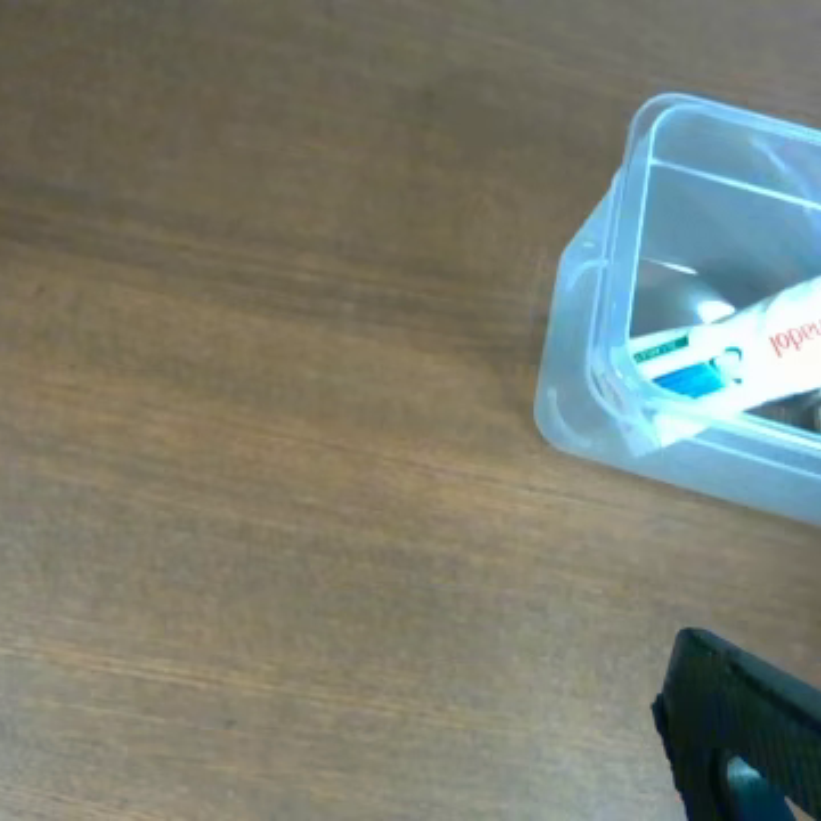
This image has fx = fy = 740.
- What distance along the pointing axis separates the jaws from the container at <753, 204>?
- 258 millimetres along the approach axis.
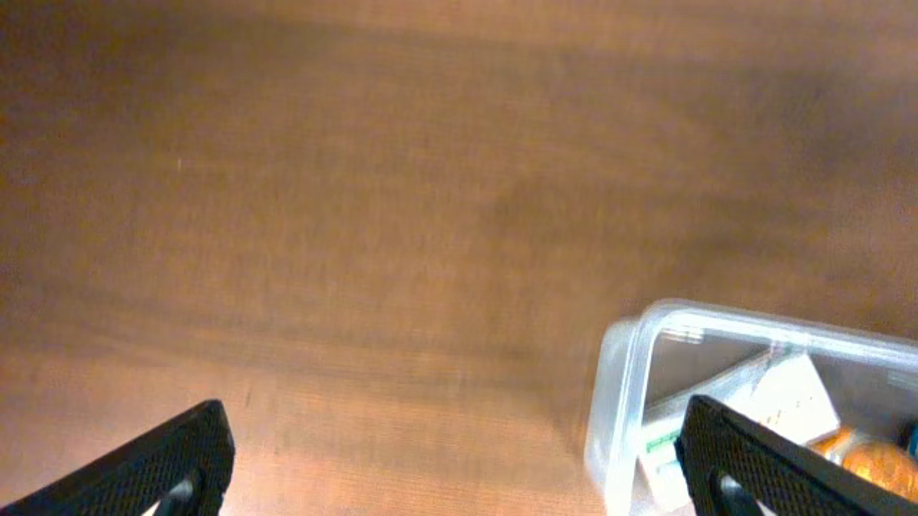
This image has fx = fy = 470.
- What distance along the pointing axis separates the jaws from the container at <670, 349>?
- 197 millimetres along the approach axis.
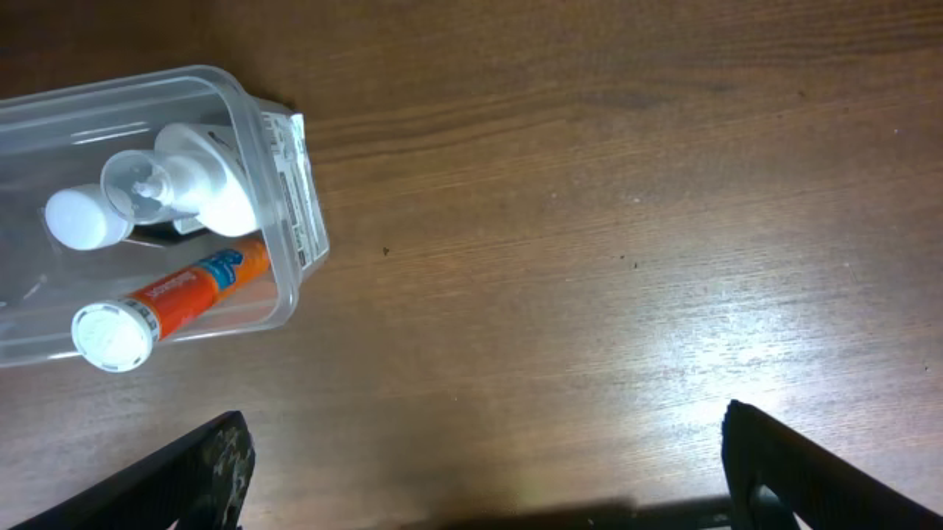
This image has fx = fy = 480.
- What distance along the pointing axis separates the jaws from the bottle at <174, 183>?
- 128 millimetres along the approach axis.
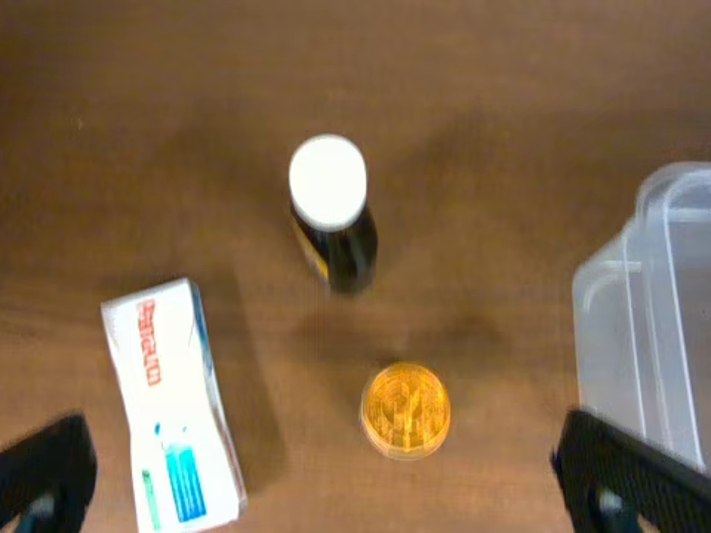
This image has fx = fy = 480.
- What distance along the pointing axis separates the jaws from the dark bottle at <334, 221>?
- 110 millimetres along the approach axis.
